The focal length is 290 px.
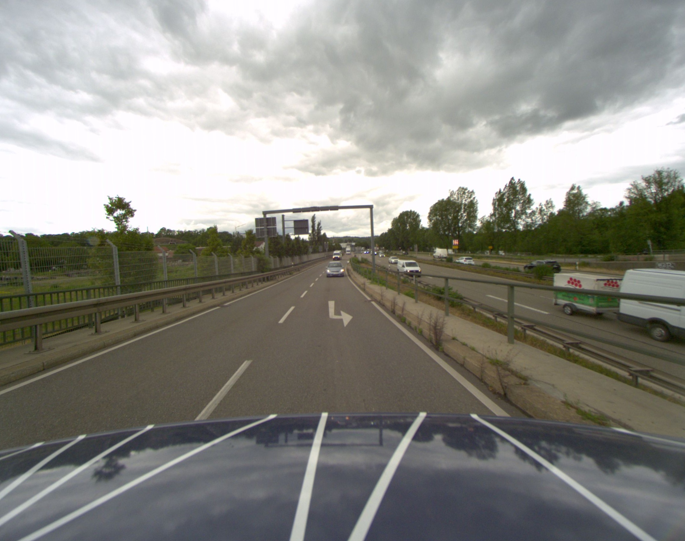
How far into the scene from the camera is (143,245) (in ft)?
36.4

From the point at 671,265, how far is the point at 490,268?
51.9 feet

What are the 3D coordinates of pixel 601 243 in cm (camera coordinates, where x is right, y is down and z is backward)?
(5007, -526, -6018)

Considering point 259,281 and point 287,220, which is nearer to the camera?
point 259,281

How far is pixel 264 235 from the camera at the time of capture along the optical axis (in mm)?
30358

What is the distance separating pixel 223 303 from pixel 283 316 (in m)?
4.28

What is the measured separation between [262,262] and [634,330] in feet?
75.0

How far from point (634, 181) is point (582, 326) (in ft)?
162

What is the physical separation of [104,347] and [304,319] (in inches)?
192

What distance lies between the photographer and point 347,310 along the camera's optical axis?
33.7ft

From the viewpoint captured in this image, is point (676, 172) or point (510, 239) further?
point (510, 239)

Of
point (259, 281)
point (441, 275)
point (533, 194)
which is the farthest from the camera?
point (533, 194)

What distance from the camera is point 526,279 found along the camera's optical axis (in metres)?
29.4

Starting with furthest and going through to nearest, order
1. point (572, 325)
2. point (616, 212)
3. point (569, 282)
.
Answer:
point (616, 212), point (569, 282), point (572, 325)

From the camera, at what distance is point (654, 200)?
45346mm

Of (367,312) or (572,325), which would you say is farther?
(572,325)

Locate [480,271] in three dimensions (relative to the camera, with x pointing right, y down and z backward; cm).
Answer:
(1721, 18, -3812)

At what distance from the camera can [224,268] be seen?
54.2 ft

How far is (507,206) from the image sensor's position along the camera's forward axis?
2879 inches

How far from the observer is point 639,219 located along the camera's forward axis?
45.3m

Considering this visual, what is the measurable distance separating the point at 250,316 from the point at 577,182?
3011 inches

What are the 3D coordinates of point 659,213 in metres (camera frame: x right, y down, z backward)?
(45.69, -8.28, -45.31)

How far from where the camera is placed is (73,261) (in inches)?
263
